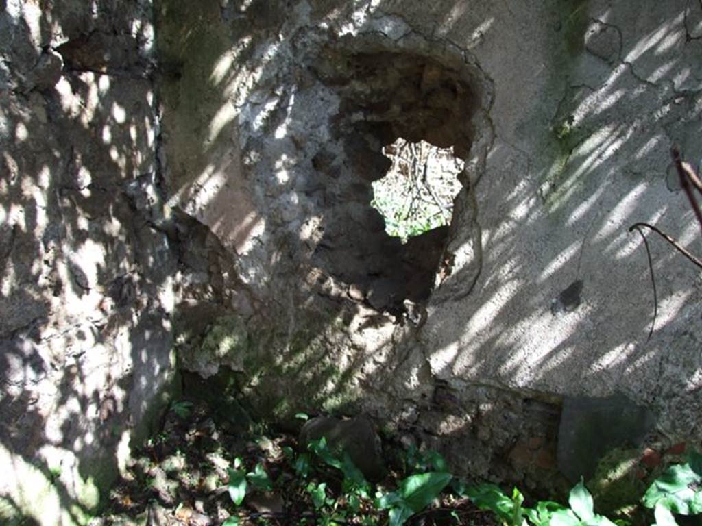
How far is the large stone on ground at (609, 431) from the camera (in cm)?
206.6
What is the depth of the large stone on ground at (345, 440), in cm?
235.5
